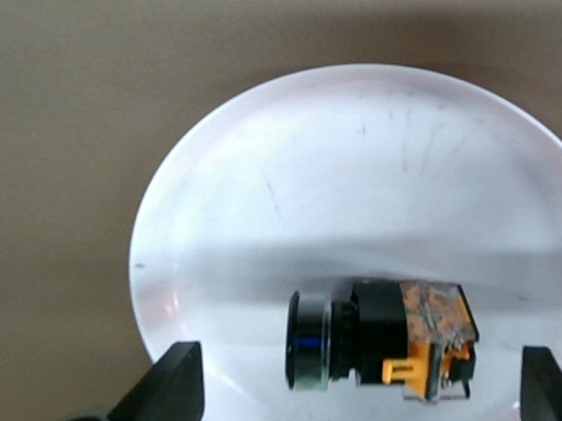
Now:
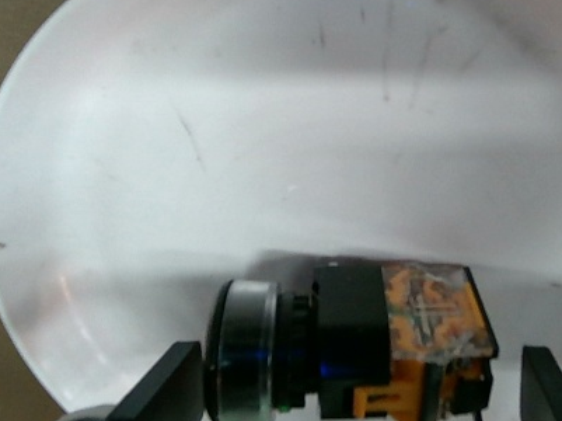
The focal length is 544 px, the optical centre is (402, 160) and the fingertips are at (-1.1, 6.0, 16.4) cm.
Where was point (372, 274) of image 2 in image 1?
[394, 288]
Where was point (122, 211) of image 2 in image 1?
[220, 243]
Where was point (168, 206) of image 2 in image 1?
[252, 240]
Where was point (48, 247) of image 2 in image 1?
[168, 267]
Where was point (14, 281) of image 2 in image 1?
[147, 289]
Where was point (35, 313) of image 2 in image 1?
[156, 312]
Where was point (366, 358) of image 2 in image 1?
[391, 343]
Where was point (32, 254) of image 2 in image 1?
[159, 272]
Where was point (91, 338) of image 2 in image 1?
[190, 332]
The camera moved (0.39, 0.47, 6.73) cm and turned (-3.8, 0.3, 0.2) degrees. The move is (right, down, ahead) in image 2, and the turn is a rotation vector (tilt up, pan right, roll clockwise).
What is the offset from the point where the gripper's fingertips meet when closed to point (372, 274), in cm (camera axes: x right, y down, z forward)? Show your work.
Same point in image 1: (394, 288)
Lens distortion: small
Corrected for the turn = (394, 288) rotated by (3.8, -0.3, -0.2) degrees = (392, 250)
Parallax in y = 250 - 274 = -24 px
Pixels from centre = 250 - 160 = 90 px
Depth = (focal length * move down - pixels from centre * move ahead) / parallax = (544 * 0.47 - 90 * 6.73) / (-24) = (255.68 - 605.7) / (-24) = -350.02 / (-24) = 14.6 cm
Right of the camera = (x - centre x) * depth / focal length = (372 - 402) * 14.6 / 544 = -0.8 cm
Down from the camera = (y - centre y) * depth / focal length = (274 - 160) * 14.6 / 544 = 3.1 cm
From the fingertips = (right, down, depth) - fingertips = (-0.8, 3.1, 14.6) - (-1.1, 6.0, 16.4) = (0.3, -2.9, -1.8) cm
If I closed now, would that point be between the fingertips? no
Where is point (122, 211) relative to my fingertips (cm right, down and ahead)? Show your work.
Same point in image 1: (220, 243)
Lens distortion: small
Corrected for the turn = (220, 243) rotated by (3.8, -0.3, -0.2) degrees = (219, 207)
Parallax in x = 219 - 122 = 97 px
Pixels from centre = 219 - 402 = -183 px
Depth = (focal length * move right - pixels from centre * move ahead) / parallax = (544 * 0.39 - (-183) * 6.73) / 97 = (212.16 - (-1231.59)) / 97 = 1443.75 / 97 = 14.9 cm
Right of the camera = (x - centre x) * depth / focal length = (122 - 402) * 14.9 / 544 = -7.7 cm
Down from the camera = (y - centre y) * depth / focal length = (211 - 160) * 14.9 / 544 = 1.4 cm
From the fingertips = (right, down, depth) - fingertips = (-7.7, 1.4, 14.9) - (-1.1, 6.0, 16.4) = (-6.6, -4.6, -1.5) cm
If I closed now, would that point be between the fingertips? no
